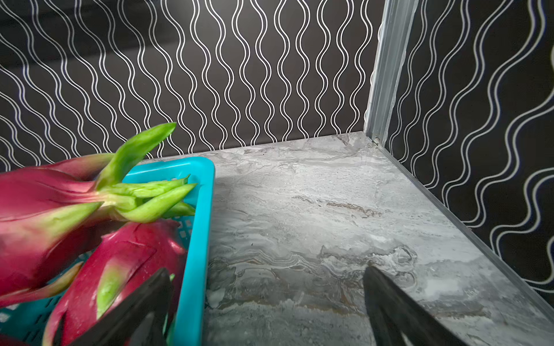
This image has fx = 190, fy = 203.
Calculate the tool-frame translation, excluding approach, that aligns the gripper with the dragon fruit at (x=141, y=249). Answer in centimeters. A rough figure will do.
left: 11 / down: 4

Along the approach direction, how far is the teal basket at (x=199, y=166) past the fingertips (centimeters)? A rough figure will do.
14

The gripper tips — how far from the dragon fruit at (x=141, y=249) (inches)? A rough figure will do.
5

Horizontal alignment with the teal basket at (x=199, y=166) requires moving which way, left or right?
left

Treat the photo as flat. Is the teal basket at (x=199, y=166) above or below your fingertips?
above

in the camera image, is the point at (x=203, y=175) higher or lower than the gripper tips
higher

